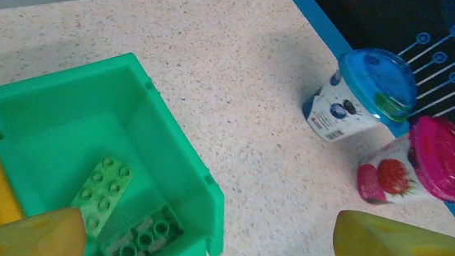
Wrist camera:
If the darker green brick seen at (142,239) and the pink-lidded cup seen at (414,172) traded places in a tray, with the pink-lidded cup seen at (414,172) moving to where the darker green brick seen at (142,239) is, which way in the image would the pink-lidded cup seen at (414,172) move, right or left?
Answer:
left
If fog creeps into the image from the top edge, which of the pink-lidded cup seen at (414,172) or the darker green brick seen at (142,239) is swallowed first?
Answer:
the pink-lidded cup
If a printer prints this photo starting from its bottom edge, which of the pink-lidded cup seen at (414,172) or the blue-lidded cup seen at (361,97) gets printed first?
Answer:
the pink-lidded cup
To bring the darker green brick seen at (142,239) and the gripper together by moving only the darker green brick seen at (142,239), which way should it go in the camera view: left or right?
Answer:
right
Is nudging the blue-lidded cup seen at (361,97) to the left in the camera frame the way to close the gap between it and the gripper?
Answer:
yes
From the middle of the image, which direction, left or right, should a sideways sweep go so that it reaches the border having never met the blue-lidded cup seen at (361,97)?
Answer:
left
